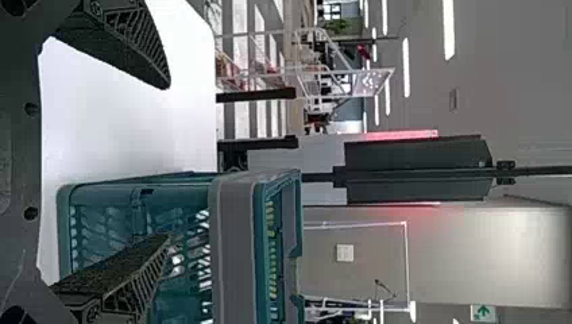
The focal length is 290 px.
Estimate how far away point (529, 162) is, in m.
2.437
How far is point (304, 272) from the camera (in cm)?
234.0
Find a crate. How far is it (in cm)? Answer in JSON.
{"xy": [112, 212], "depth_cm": 33.8}
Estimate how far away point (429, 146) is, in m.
1.531
